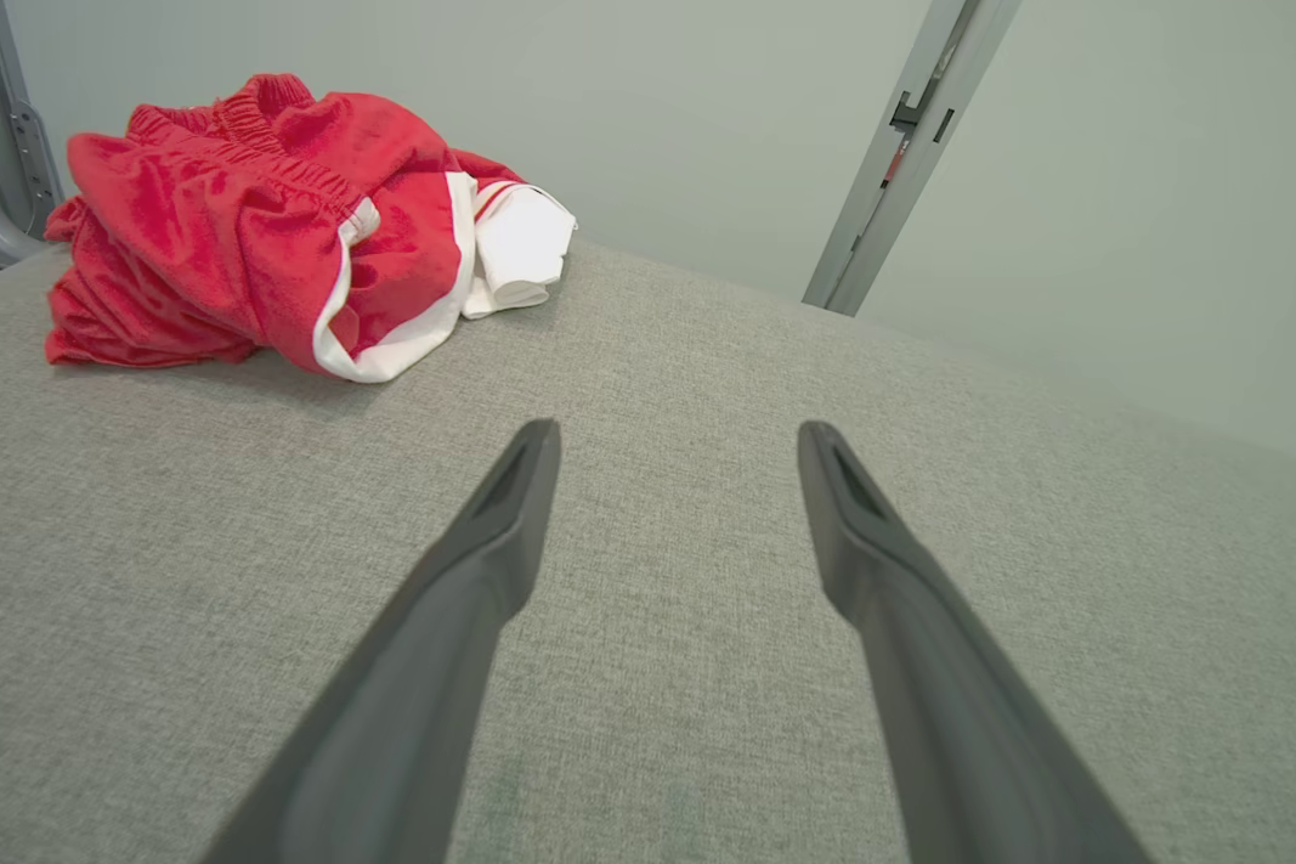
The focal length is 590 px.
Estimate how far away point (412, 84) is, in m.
0.634
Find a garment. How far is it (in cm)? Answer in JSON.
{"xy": [284, 226], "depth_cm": 21.4}
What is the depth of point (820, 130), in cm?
63.7
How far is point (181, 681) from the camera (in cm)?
15.4
